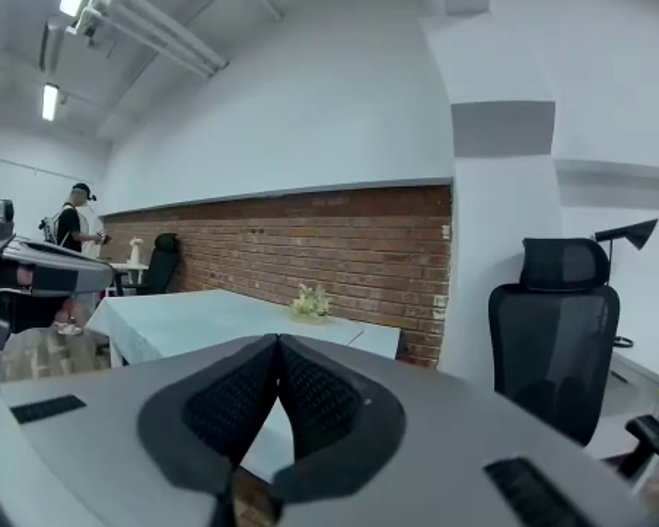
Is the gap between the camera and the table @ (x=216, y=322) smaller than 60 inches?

Yes

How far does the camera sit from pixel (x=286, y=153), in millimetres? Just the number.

1127

